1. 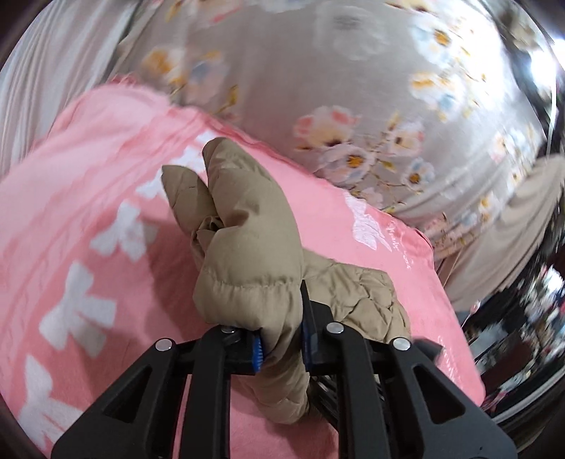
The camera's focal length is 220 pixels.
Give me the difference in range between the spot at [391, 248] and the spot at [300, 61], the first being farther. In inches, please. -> My estimate is 11.8in.
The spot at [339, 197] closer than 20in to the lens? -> No
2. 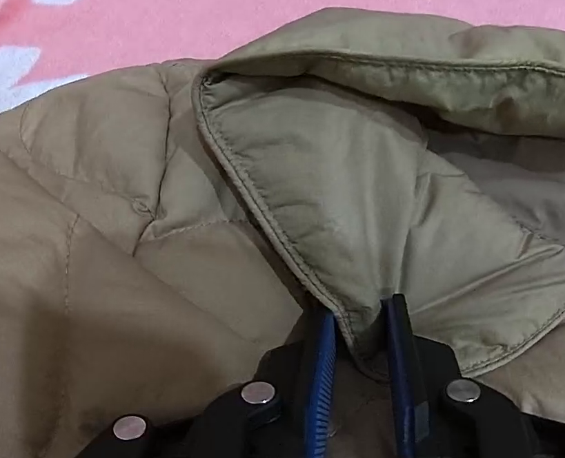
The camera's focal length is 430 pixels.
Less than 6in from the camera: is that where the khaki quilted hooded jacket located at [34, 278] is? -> Yes
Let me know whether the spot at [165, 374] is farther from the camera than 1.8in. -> Yes
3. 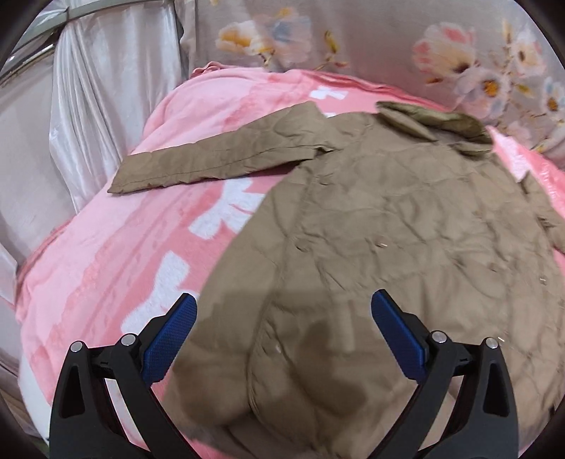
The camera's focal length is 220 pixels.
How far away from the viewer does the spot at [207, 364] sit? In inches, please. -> Roughly 5.2in.
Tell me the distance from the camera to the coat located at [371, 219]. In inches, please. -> The coat located at [371, 219] sits about 8.1in away.
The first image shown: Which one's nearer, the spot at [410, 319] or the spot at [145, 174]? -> Closer: the spot at [145, 174]
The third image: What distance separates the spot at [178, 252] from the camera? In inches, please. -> It's 8.8in away.
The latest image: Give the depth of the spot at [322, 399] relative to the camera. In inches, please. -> About 4.1in.
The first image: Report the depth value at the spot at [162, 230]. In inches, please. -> Depth: 12.2in.
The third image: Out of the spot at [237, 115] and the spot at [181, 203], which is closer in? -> Closer: the spot at [181, 203]
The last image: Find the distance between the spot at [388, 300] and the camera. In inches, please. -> That's 3.6in.
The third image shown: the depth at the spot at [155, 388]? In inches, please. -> The camera is 5.3in from the spot at [155, 388].
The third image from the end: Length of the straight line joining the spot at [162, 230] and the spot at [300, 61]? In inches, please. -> Around 21.7in.
